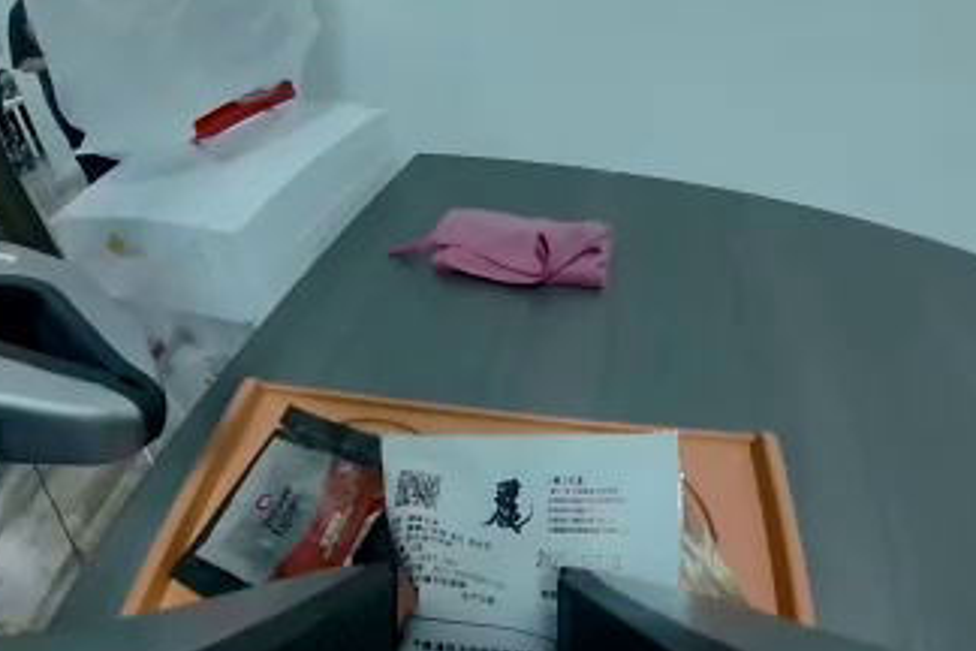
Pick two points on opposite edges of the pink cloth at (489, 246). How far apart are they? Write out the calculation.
True span ≈ 16.1 cm
Opposite edges: (421, 239), (607, 258)
Apparent span = √((607 - 421)² + (258 - 239)²) = 187 px
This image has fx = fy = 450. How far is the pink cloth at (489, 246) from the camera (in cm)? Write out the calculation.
Depth = focal length · true span / apparent span = 450 · 16.1 / 187 = 38.7 cm
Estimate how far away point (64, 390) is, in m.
0.11
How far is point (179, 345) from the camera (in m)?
0.45
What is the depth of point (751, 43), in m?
0.38
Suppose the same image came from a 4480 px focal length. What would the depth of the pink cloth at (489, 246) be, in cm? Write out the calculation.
Depth = focal length · true span / apparent span = 4480 · 16.1 / 187 = 385.7 cm
